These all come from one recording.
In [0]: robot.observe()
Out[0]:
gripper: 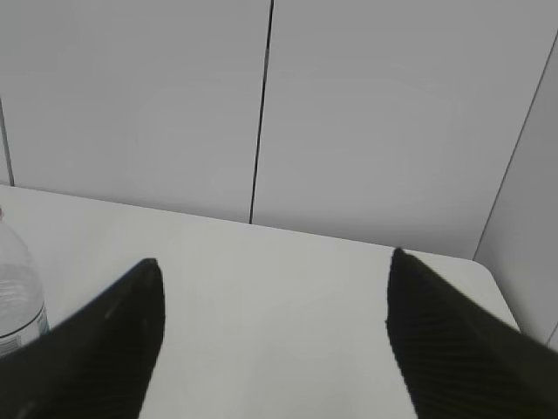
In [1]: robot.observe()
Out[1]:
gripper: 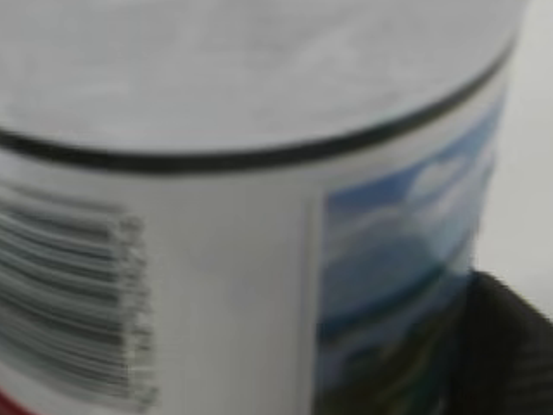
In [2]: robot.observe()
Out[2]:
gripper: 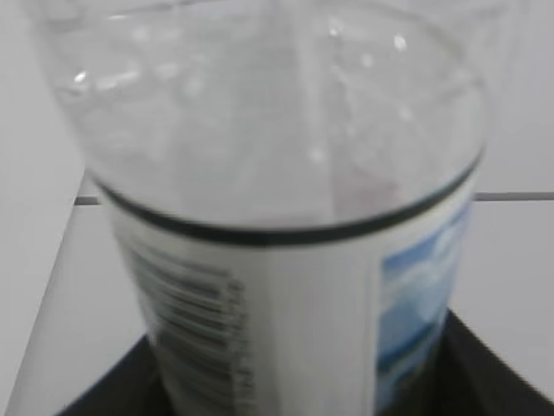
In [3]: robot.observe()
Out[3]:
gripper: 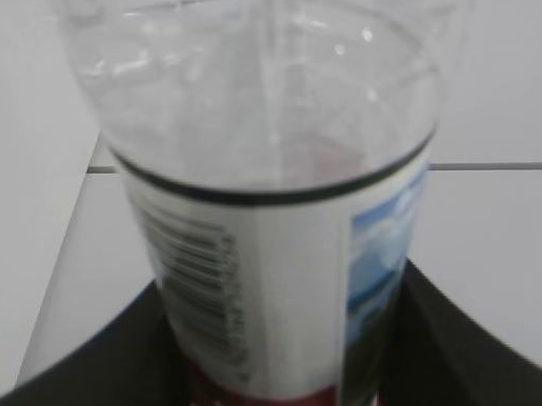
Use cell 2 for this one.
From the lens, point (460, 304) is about 14.7 in away.
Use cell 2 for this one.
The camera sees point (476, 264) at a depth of 15.2 in.
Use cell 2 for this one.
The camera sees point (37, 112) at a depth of 15.9 in.
